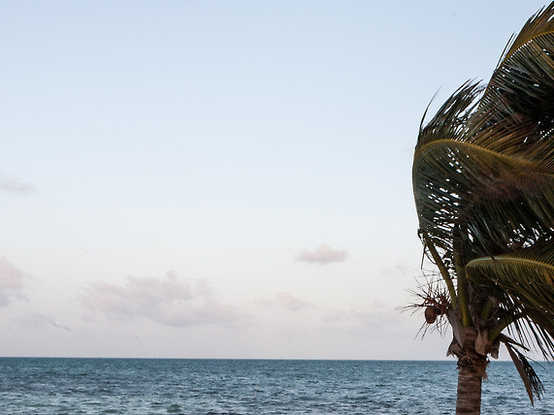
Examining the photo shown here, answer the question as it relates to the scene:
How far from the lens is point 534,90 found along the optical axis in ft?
19.6

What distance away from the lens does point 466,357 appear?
20.3 ft

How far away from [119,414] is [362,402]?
1618 centimetres

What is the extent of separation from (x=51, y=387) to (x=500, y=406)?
31.7 m

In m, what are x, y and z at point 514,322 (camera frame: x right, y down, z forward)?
(1.88, 0.90, 6.11)

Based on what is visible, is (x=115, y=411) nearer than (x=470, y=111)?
No

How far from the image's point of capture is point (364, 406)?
137 feet

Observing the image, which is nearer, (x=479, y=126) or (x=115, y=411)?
(x=479, y=126)

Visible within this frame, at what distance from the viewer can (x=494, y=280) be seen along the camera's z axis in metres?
5.42

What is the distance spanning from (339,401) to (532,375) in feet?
133

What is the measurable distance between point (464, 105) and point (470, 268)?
1.36 m

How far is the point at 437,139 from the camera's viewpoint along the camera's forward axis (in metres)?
5.87

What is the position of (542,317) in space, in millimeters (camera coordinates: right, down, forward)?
(1975, 811, 5713)

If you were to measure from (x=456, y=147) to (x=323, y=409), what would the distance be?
35075mm

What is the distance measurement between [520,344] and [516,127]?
1.73m

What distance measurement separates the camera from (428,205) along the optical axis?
5852mm

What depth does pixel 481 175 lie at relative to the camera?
532cm

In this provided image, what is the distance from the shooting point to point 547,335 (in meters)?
5.89

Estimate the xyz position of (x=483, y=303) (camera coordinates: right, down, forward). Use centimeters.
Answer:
(163, 76, 613)

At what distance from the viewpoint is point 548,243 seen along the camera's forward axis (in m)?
5.35
